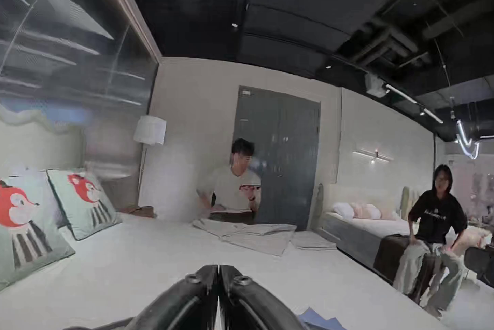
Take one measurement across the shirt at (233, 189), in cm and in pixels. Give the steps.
Physical size ≈ 57.1 cm
Edge pixels: (201, 183), (260, 194)
Size in pixels = √((260 - 201)² + (194 - 183)²) = 60 px
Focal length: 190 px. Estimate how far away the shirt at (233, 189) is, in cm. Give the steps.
Distance = focal length · physical size / size in pixels = 190 · 57.1 / 60 = 180.8 cm
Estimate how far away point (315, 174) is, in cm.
301.7
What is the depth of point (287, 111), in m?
2.92
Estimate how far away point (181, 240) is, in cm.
102.3
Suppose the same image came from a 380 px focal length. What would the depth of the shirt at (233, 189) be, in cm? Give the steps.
Distance = focal length · physical size / size in pixels = 380 · 57.1 / 60 = 361.6 cm
